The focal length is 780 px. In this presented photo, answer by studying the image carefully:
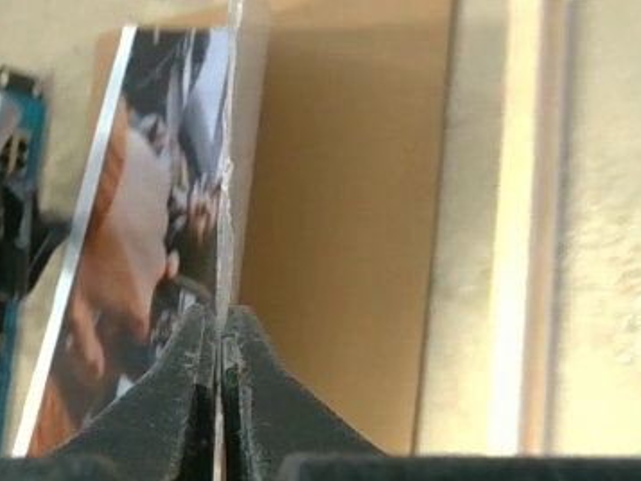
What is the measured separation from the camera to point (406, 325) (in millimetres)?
399

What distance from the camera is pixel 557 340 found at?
1.160 feet

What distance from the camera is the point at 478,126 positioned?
39.0cm

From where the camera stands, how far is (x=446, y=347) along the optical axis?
385 millimetres

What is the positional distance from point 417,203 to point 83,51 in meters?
0.338

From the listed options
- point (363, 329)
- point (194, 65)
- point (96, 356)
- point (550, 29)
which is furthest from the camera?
point (96, 356)

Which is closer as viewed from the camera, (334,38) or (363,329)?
(363,329)

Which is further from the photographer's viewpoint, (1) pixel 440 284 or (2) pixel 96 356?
(2) pixel 96 356

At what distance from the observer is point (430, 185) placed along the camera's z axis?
1.316ft

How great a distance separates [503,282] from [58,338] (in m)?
0.350

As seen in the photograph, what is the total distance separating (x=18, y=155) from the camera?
0.615 metres

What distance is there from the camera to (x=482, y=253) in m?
0.381

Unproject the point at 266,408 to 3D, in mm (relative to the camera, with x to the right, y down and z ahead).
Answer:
(-7, 20, 93)

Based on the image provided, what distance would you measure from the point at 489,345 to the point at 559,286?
4.2 cm

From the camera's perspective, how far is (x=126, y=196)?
0.542m

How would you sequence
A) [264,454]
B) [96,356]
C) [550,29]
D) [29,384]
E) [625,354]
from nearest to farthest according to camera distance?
[264,454]
[625,354]
[550,29]
[96,356]
[29,384]

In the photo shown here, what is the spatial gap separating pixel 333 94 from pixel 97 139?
21.5 cm

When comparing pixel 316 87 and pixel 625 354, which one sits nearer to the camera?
pixel 625 354

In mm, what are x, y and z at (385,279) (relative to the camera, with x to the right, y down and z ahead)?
(32, 20, 410)

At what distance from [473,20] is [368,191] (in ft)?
0.327

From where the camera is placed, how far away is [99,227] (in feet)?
1.821

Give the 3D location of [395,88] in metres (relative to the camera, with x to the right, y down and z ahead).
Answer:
(0.039, -0.080, 0.421)

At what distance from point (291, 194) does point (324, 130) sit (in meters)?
0.041
